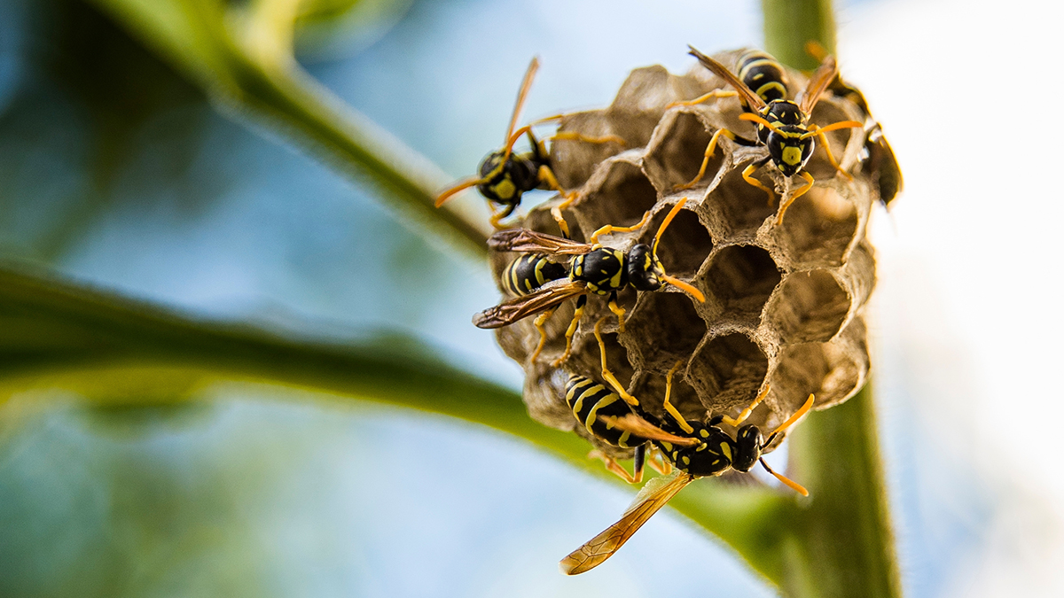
What does the nest comb seen at (715, 252) measure across in m? Return JSON.
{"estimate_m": 0.026}
How far is the hexagonal cell seen at (727, 371) away from the nest comb seen at (715, 252) in m? Return JSON.
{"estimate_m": 0.009}
Tell me how far into the scene the nest comb seen at (715, 252) sits, measured from the camera. (Unit: m) Return JSON.
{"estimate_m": 0.087}
